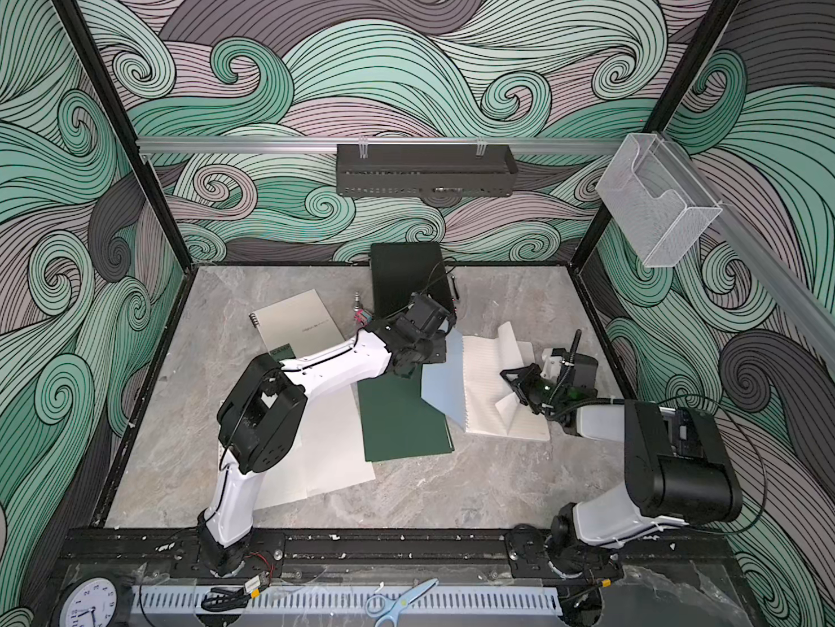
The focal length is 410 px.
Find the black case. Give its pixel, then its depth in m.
(400, 270), 1.166 m
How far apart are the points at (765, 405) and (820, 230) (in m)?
0.30
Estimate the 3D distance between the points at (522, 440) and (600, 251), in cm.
61.8
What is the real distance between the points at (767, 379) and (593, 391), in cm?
27.2
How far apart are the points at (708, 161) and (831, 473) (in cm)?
56.7
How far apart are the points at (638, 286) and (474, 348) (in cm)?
42.8
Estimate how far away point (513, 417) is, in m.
0.88
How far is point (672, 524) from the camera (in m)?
0.48
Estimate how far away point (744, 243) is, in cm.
70.1
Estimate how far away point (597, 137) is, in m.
0.97
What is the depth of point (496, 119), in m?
0.95
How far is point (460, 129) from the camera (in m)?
0.96
